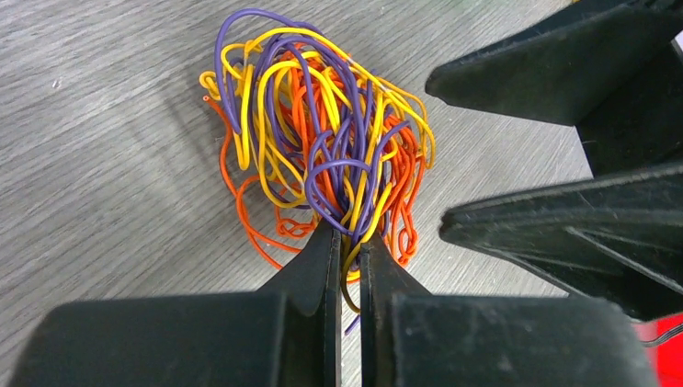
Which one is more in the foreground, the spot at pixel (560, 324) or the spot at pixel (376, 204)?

the spot at pixel (560, 324)

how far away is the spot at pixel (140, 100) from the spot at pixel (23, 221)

5.3 centimeters

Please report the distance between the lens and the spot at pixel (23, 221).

12.8 centimeters

